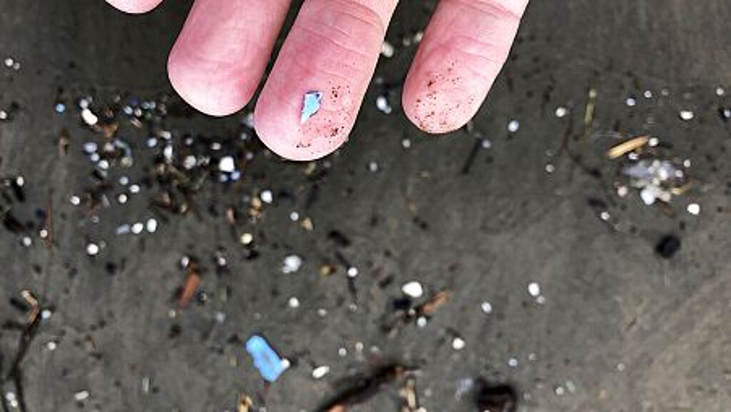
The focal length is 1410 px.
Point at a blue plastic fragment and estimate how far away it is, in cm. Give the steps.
Position in the image: (266, 357)
Opposite edges: (250, 338), (277, 377)
Size in pixels = sqrt((277 - 250)^2 + (377 - 338)^2) = 47 px
Physical size: about 1.0 cm
Depth = focal length * physical size / size in pixels = 1410 * 1.0 / 47 = 30.0 cm
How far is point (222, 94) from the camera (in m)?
0.262
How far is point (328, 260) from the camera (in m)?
0.296
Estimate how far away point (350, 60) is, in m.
0.258
